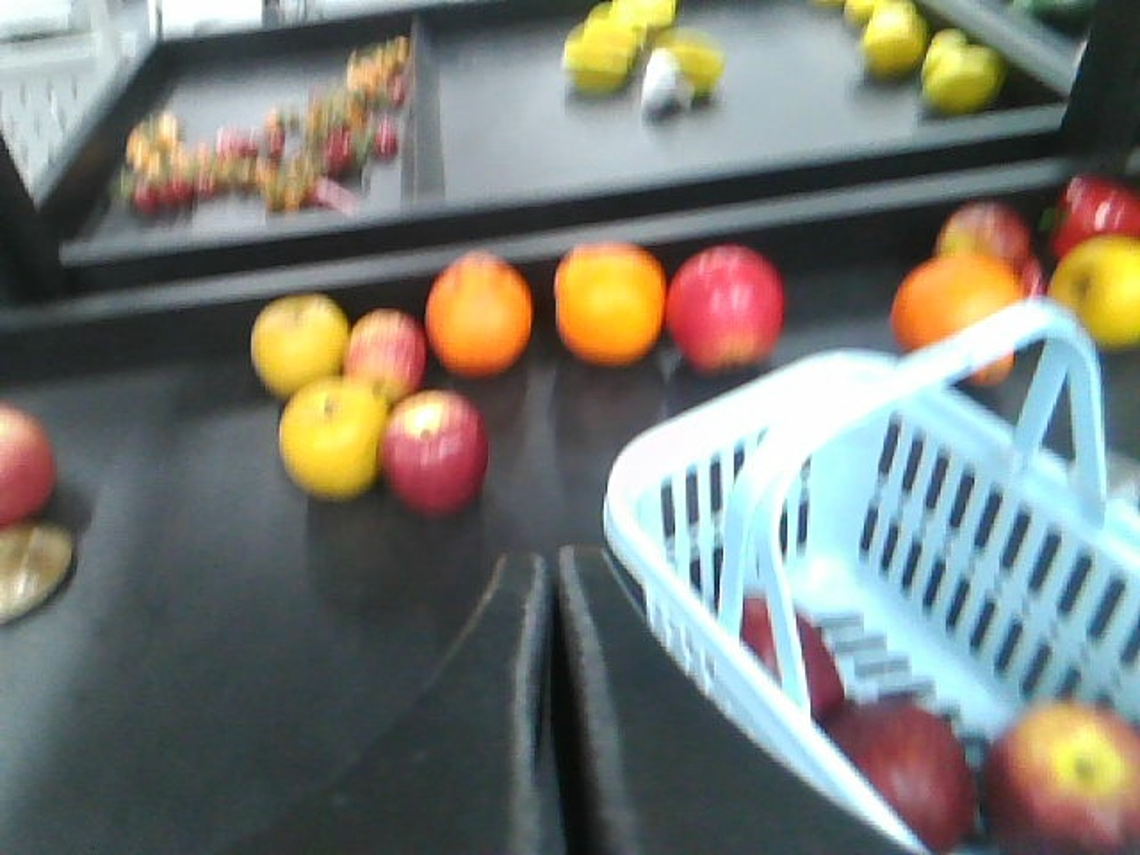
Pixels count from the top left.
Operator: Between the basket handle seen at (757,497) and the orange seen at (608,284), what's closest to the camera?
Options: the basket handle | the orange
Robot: the basket handle
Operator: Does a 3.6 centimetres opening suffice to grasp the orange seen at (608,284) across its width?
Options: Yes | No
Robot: No
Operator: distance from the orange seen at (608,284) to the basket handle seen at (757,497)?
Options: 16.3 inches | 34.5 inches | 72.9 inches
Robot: 16.3 inches
